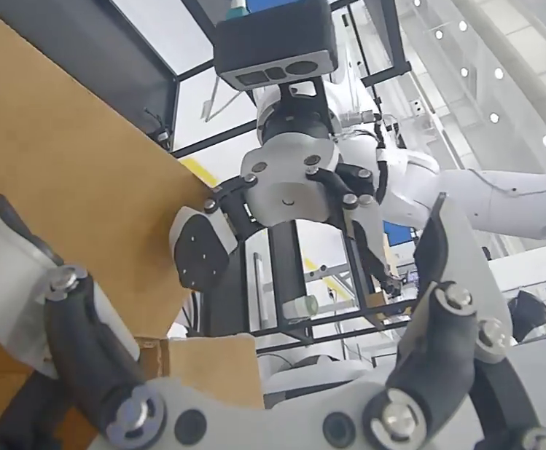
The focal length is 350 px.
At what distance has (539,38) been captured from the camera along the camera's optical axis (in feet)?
12.575

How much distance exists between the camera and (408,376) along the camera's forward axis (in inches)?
2.85

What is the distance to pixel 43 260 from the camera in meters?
0.085

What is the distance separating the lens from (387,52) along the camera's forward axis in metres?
0.812

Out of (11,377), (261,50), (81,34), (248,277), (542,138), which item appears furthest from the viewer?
(542,138)

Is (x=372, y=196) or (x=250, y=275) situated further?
(x=250, y=275)

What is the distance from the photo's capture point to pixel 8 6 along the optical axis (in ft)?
1.991

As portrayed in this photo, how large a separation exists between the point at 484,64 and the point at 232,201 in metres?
5.450

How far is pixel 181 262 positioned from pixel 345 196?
0.105 metres

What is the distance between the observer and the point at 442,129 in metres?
4.768

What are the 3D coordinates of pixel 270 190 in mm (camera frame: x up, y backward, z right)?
(23, -235, -1)

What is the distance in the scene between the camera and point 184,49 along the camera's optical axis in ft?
7.340

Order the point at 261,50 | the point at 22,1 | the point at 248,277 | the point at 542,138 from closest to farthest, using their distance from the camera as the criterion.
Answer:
the point at 261,50, the point at 22,1, the point at 248,277, the point at 542,138

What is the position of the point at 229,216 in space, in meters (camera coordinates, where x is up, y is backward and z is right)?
(0.006, -0.239, -0.030)

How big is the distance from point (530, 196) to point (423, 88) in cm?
515.0

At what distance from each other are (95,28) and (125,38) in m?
0.116

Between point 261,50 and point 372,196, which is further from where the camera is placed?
point 372,196

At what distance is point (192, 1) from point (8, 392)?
631mm

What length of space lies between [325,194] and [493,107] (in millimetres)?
5504

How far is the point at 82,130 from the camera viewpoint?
163 mm

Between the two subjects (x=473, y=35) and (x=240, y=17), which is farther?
(x=473, y=35)

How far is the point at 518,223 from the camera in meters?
0.458

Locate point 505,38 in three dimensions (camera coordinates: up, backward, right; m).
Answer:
(2.265, -3.964, 2.857)
